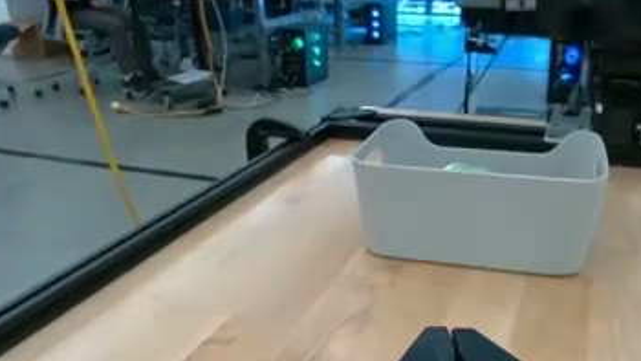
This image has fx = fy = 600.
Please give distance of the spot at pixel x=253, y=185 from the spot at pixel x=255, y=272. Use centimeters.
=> 18.8 cm
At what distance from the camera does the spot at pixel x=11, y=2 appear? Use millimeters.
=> 5359 mm
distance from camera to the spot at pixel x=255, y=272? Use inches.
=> 18.7 in
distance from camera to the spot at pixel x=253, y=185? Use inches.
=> 25.6 in
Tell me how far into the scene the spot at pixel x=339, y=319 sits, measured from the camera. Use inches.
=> 16.0 in
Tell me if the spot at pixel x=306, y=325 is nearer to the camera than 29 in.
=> yes
